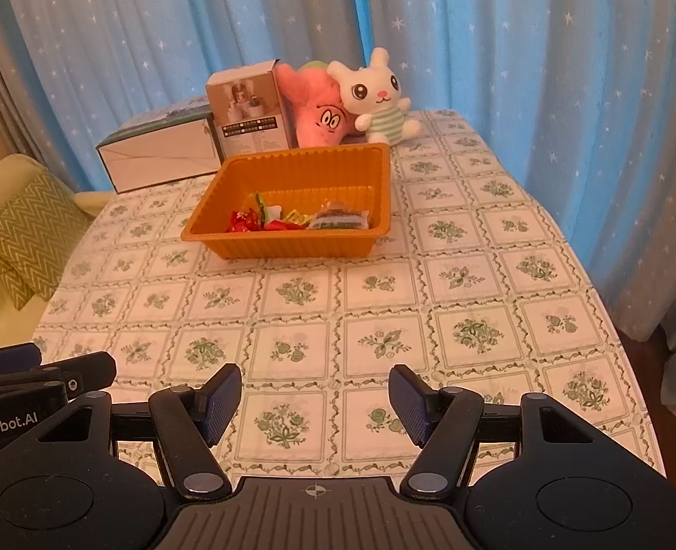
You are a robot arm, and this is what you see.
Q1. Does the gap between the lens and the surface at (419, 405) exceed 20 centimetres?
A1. No.

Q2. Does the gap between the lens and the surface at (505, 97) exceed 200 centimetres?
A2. No.

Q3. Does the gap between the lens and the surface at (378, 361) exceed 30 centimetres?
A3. Yes.

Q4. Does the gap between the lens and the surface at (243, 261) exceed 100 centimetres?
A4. No.

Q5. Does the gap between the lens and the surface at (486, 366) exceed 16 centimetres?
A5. Yes.

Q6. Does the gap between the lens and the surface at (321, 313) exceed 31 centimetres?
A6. Yes.

